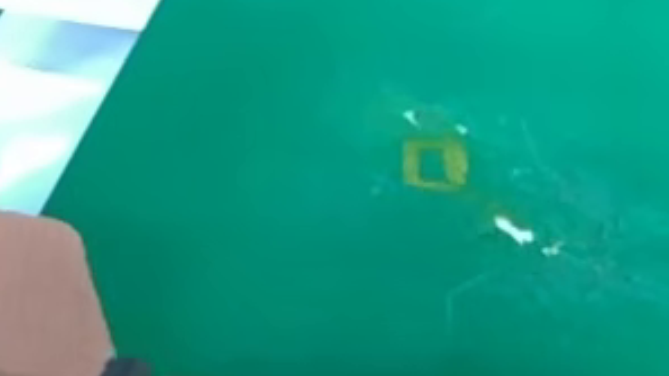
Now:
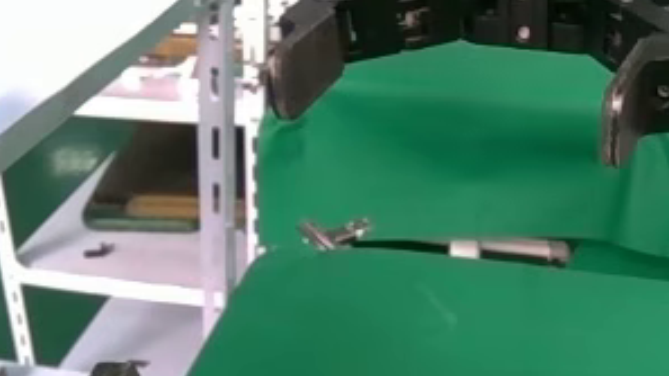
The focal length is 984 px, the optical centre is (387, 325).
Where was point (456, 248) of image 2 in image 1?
out of view
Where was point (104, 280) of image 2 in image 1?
out of view
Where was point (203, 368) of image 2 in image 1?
[160, 37]
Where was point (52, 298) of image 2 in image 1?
out of view
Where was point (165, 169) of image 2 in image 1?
out of view
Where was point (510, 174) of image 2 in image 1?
out of view
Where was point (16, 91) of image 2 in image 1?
out of view
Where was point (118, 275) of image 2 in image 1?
out of view
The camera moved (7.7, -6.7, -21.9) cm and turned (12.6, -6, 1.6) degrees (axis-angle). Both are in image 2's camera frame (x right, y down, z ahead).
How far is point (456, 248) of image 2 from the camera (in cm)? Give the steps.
Match in image 1: out of view, so can't triangulate
Depth by eye ≈ 149.1 cm
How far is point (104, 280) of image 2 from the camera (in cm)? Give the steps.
Match in image 1: out of view, so can't triangulate
Depth by eye ≈ 167.1 cm
